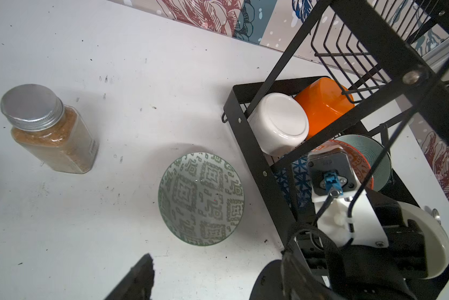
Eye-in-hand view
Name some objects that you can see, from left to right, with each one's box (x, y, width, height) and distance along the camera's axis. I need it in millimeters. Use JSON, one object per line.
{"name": "glass spice jar", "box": [1, 84, 97, 90], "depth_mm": 186}
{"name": "green patterned bowl", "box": [158, 153, 86, 93], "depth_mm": 289}
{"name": "white mug", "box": [248, 93, 61, 64], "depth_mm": 308}
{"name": "orange mug", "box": [295, 77, 59, 62], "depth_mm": 334}

